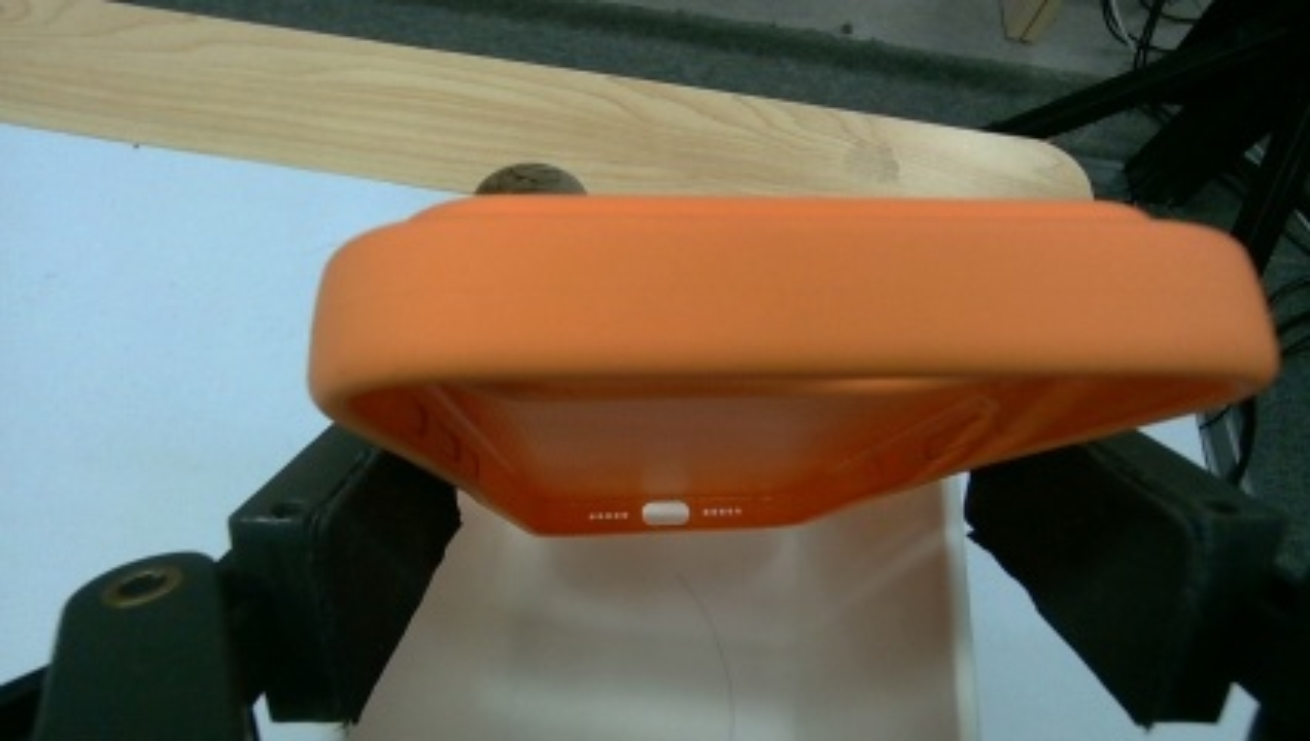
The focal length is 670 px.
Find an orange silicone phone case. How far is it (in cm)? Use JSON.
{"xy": [653, 362], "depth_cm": 4.5}
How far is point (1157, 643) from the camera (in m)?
0.068
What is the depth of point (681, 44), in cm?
121.9
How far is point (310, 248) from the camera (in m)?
0.241
